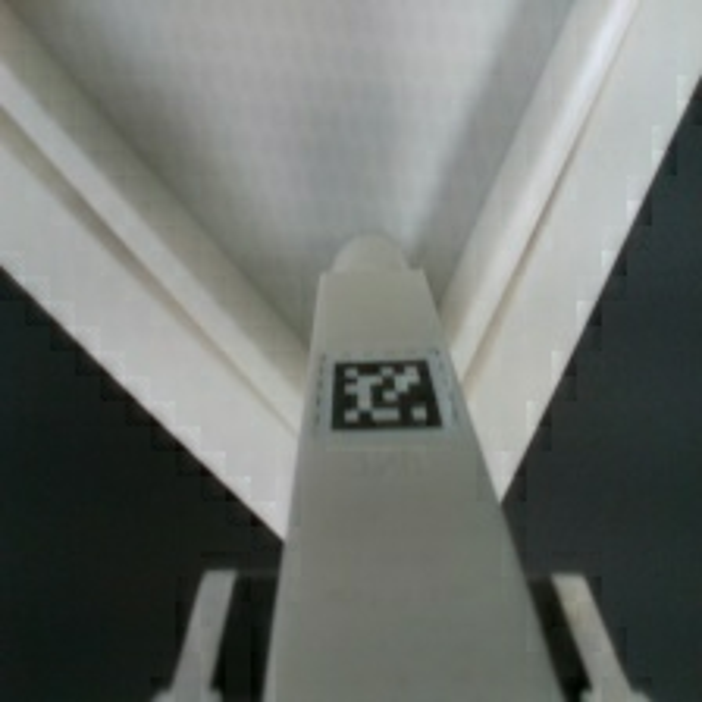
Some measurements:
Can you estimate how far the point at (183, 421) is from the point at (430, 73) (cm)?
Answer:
Around 9.8 cm
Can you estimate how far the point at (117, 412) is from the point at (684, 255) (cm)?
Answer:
Around 20.2 cm
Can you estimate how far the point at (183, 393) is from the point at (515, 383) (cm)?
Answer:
Around 10.0 cm
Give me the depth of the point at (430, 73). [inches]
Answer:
Around 6.2 in
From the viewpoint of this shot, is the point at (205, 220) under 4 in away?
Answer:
No
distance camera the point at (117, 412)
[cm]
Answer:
Around 18.3 cm
